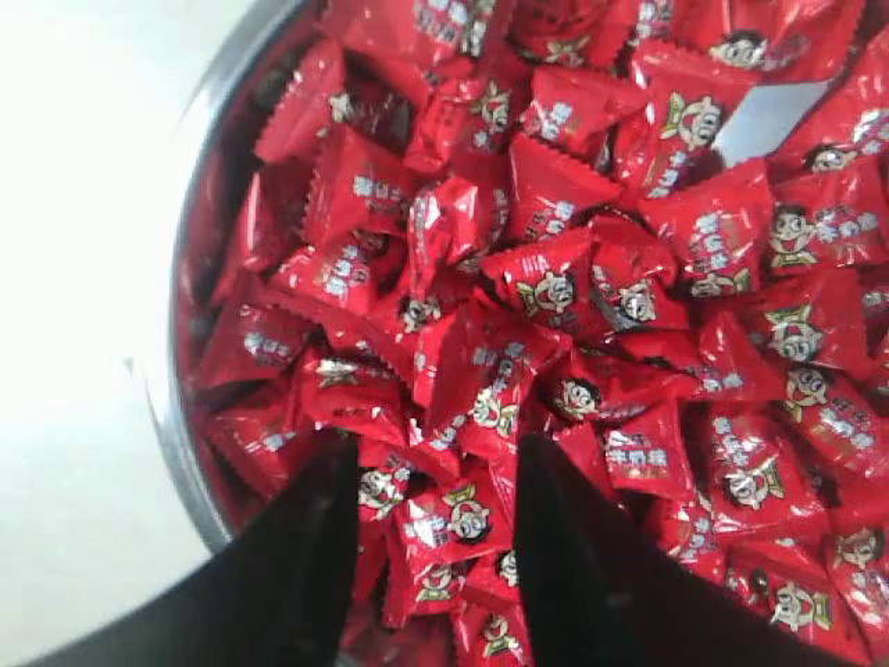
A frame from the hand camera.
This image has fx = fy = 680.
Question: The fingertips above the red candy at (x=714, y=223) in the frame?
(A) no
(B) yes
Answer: (A) no

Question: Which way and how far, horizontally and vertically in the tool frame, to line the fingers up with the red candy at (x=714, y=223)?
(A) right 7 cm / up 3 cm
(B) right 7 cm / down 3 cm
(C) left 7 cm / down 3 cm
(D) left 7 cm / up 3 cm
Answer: (A) right 7 cm / up 3 cm

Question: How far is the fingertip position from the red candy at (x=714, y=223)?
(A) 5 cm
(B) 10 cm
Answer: (B) 10 cm

